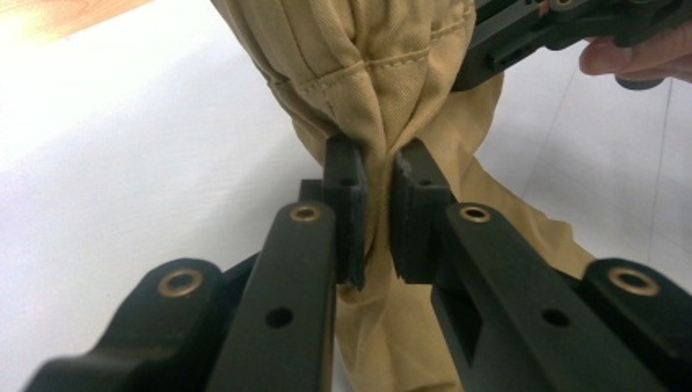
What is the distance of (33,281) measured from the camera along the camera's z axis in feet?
0.507

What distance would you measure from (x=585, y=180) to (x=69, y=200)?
12.82 inches

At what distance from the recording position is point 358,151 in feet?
0.318

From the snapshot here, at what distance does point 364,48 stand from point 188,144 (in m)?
0.152

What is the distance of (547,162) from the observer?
0.260 meters

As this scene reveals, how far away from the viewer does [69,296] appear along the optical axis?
15.5 cm

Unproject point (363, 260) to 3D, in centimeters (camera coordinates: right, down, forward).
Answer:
(0.4, 1.6, 9.1)

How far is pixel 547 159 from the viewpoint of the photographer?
0.262 m

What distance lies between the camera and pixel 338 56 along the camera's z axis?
0.086 meters

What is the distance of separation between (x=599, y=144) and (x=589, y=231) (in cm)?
9.4

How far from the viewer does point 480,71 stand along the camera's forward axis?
14.3cm

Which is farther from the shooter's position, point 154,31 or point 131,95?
point 154,31

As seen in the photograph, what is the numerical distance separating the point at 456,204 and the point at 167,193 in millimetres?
163

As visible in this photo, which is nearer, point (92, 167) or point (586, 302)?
point (586, 302)

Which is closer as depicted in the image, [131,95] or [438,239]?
[438,239]

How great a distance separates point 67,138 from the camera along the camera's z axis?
0.192 meters

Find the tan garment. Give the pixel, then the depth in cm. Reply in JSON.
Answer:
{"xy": [368, 56], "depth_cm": 9.1}

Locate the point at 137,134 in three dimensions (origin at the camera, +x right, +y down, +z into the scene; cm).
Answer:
(-12.0, -3.5, 20.3)
